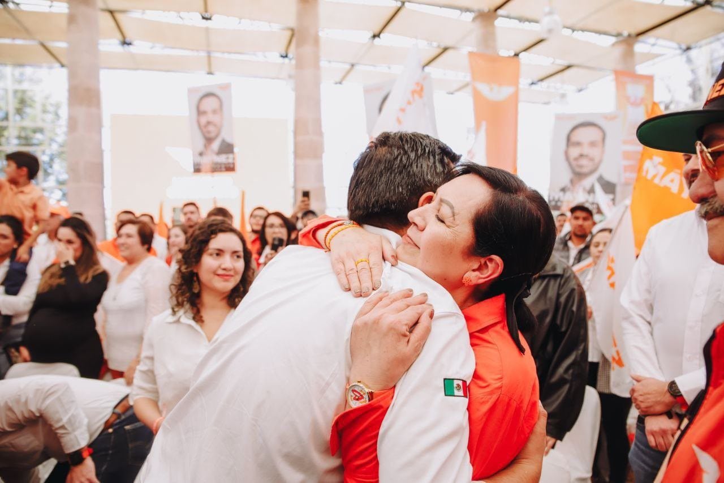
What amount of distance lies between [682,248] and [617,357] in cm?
105

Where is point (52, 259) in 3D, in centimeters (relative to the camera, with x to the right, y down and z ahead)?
(-281, 16, 458)

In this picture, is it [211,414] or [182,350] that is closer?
[211,414]

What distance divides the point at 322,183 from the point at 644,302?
7.72 m

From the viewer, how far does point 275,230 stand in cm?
518

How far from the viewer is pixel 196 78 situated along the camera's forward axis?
14641 mm

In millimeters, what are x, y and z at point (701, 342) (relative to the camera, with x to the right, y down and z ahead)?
(1428, 424, 2119)

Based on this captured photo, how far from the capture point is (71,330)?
3.29 metres

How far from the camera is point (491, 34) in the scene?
11.0 meters

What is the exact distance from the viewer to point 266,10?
1093cm

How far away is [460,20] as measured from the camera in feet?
38.4

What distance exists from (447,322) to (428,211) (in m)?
0.27

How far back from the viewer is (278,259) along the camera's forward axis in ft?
4.04

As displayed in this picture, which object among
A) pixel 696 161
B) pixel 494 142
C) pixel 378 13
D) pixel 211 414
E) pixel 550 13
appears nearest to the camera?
pixel 211 414

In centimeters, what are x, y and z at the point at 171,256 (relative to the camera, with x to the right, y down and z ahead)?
(-213, 16, 562)

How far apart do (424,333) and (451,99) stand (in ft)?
55.1

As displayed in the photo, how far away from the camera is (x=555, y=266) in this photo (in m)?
2.35

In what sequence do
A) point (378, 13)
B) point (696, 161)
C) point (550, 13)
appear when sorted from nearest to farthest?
point (696, 161), point (550, 13), point (378, 13)

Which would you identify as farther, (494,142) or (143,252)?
(494,142)

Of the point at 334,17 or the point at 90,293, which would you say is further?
the point at 334,17

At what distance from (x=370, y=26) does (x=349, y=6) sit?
1.05 metres

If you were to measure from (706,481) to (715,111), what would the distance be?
835mm

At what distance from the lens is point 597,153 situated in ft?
23.1
